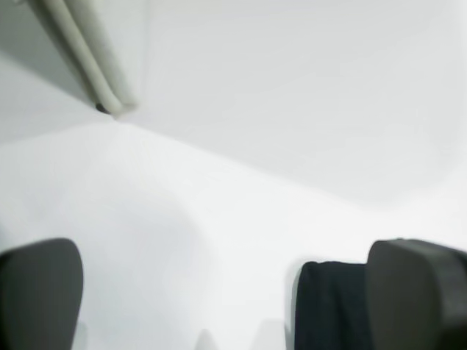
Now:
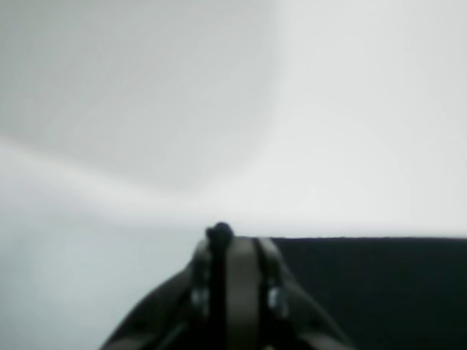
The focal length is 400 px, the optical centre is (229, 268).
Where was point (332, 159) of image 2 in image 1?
out of view
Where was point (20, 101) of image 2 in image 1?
[241, 129]
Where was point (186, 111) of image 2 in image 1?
[382, 138]
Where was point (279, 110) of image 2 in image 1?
out of view
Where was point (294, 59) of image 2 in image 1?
out of view
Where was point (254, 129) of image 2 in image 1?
[445, 155]
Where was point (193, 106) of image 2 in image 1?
[388, 134]
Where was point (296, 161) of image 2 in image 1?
out of view
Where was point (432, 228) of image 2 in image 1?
out of view
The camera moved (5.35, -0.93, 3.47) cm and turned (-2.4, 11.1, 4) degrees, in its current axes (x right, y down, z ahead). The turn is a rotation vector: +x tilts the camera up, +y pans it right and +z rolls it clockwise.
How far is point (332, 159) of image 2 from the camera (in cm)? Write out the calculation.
Match in image 1: out of view, so can't triangulate
Depth ≈ 17.9 cm
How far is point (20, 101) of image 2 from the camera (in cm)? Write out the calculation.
Match in image 1: (241, 129)
Lens distortion: small
Without the rotation = (241, 129) rotated by (2.4, -11.1, -4) degrees = (152, 110)
Parallax in x = 152 - 20 = 132 px
Pixels from centre = 152 - 229 = -77 px
Depth = (focal length · move right - pixels from centre · move ahead) / parallax = (400 · 5.35 - (-77) · 3.47) / 132 = (2140 - (-267.19)) / 132 = 2407.19 / 132 = 18.2 cm
